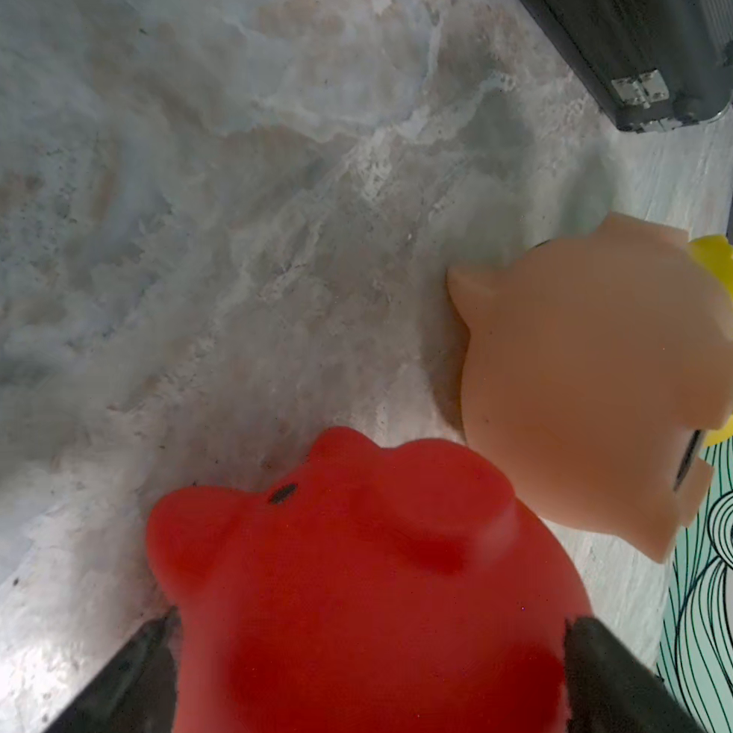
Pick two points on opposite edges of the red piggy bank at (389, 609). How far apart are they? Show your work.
Physical span ≈ 8.8 cm
Endpoints: (180, 609), (590, 609)
Span in pixels = 590 − 180 = 410 px
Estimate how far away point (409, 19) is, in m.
0.193
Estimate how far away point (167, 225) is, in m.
0.137
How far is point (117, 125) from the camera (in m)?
0.126
